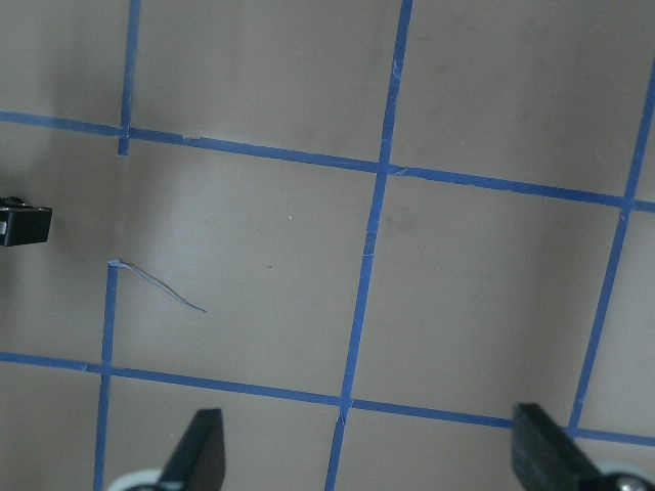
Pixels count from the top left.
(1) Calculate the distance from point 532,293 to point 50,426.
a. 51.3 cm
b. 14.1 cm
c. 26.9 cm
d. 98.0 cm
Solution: a
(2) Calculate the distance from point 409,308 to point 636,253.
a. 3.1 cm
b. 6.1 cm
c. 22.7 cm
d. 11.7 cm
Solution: c
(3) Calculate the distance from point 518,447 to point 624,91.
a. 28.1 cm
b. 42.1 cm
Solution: b
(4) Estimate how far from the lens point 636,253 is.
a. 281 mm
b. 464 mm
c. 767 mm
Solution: b
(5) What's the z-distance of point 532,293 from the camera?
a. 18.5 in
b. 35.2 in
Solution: a
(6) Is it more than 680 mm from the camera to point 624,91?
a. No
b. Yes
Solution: a
